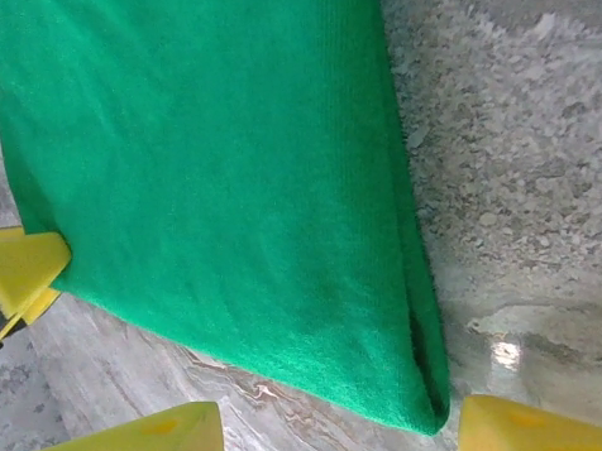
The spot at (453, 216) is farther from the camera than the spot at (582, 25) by 2.7 centimetres.
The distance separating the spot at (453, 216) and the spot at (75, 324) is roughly 36.6 centimetres.
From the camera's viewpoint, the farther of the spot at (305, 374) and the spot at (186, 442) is the spot at (305, 374).
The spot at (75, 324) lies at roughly 38.9 centimetres from the camera.
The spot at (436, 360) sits 10.3 centimetres from the camera.
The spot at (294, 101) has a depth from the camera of 9.9 centimetres.
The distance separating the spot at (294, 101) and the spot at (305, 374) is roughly 6.8 centimetres.
